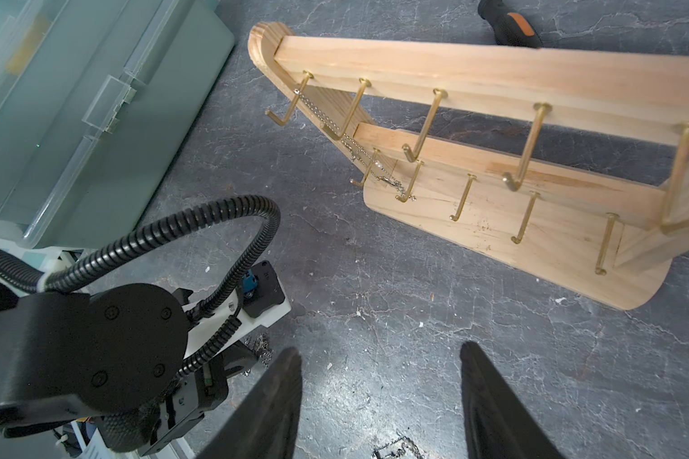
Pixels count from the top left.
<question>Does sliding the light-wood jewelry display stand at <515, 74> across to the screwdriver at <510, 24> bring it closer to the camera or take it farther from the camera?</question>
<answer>farther</answer>
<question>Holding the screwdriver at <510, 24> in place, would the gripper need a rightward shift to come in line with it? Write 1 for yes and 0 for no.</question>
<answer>1</answer>
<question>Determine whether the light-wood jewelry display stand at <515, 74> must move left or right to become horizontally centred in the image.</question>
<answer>left</answer>
